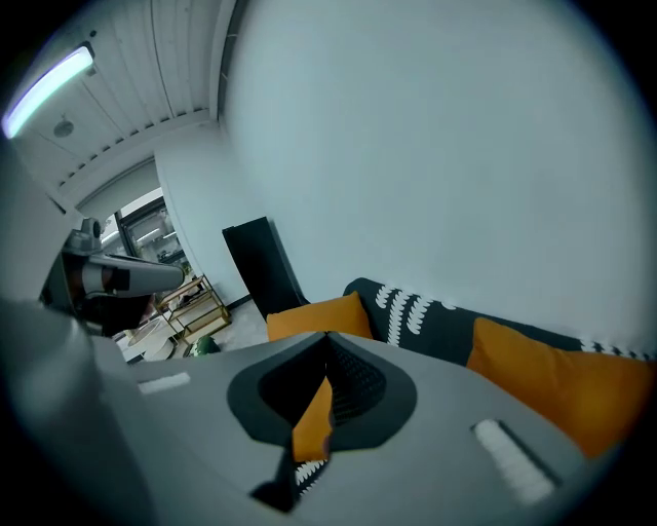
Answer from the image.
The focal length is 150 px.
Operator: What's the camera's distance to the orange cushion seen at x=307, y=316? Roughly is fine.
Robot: It's about 514mm away.
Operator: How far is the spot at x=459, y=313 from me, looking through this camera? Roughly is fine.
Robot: The camera is 314mm from the spot at x=459, y=313.
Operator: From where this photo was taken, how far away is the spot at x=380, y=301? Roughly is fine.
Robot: Depth: 498mm.
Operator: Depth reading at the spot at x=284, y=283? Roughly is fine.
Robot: Maybe 1492mm.
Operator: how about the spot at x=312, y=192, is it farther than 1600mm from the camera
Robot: No.
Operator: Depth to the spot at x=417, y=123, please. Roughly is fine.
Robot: That's 241mm.
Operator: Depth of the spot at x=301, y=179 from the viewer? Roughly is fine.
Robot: I'd estimate 692mm.
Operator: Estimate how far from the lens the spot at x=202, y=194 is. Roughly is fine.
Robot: Maybe 1639mm.
